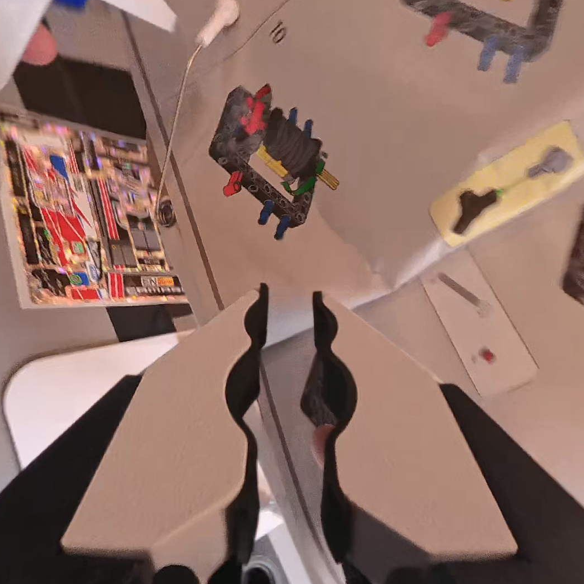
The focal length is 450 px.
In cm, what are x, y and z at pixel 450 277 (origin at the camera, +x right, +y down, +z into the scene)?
(5.4, -0.4, 15.3)

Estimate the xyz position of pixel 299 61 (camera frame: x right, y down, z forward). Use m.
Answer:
(0.003, -0.086, 0.181)

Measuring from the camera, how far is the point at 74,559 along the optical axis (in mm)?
59

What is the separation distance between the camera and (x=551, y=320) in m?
0.138

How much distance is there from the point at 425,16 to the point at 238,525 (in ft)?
0.535

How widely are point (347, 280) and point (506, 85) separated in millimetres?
76

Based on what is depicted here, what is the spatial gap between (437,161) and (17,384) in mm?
268

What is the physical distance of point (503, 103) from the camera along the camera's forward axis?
14.1 centimetres

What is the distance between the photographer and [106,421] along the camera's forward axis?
82mm

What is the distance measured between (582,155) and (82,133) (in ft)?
1.251

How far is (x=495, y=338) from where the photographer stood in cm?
14.3

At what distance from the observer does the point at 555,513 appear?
2.55 inches

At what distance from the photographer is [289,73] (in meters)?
0.183

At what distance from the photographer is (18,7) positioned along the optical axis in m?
0.147

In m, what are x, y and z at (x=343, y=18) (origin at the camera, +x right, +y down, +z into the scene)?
(0.019, -0.097, 0.173)

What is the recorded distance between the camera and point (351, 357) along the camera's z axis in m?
0.101
